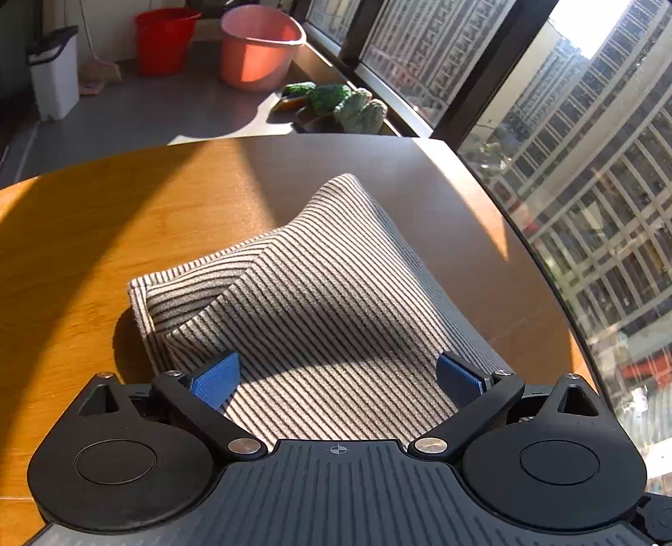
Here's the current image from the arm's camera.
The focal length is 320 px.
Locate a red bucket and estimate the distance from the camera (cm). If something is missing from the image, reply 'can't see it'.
column 165, row 40, 99.4 centimetres
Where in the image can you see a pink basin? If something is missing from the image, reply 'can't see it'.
column 257, row 46
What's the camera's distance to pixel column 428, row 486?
approximately 4.9 centimetres
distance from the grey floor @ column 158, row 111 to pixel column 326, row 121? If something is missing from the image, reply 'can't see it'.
approximately 69.3 centimetres
